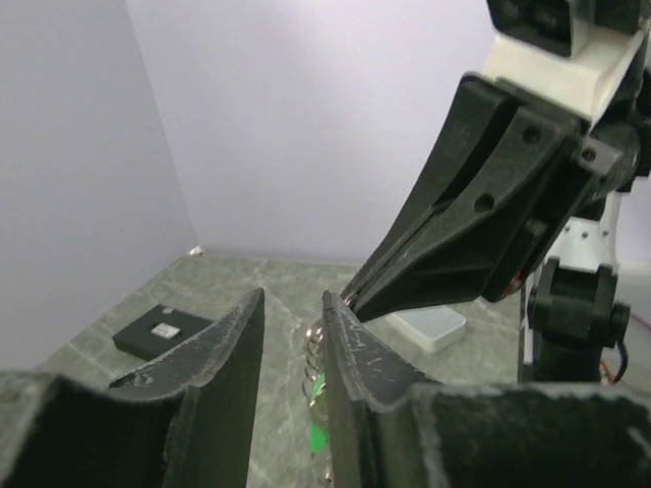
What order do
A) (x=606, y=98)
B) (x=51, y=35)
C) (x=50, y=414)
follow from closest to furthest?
(x=50, y=414) → (x=606, y=98) → (x=51, y=35)

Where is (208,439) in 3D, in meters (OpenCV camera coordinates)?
(-0.018, 0.029, 0.065)

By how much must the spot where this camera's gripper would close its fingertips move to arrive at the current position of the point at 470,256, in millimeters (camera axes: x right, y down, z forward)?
(83, -12, 72)

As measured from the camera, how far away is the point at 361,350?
9.2 cm

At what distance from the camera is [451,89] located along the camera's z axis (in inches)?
27.08

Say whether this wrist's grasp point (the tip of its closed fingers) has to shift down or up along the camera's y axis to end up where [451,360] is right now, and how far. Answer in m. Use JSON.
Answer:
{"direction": "down", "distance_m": 0.134}

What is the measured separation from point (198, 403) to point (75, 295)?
814 millimetres

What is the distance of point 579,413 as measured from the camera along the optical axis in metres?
0.033

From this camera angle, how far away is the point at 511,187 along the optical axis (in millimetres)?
189

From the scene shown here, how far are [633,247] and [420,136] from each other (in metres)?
0.376

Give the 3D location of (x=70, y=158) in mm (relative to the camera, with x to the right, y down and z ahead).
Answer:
(-436, -147, 732)

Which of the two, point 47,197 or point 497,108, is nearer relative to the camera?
point 497,108

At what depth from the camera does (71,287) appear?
0.745 meters

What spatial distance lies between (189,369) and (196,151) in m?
0.905

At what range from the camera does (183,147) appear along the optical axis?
92.9 centimetres

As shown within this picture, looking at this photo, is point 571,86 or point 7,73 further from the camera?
point 7,73

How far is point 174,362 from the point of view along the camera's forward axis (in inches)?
3.31

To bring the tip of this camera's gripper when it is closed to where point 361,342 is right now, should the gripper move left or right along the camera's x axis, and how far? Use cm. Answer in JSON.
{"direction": "right", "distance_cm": 1.9}

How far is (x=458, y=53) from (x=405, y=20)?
9.4cm

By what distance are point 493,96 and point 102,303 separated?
803 millimetres

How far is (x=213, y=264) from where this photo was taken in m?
0.927

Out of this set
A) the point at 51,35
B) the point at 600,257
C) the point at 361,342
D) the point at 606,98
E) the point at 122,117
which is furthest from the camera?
the point at 122,117

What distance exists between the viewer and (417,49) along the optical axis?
0.677 m

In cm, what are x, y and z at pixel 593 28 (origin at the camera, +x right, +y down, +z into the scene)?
(10.8, -8.7, 18.0)

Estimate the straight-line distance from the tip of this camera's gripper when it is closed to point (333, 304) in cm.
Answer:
2.6

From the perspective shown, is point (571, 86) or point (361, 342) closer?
point (361, 342)

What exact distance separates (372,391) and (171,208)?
961 millimetres
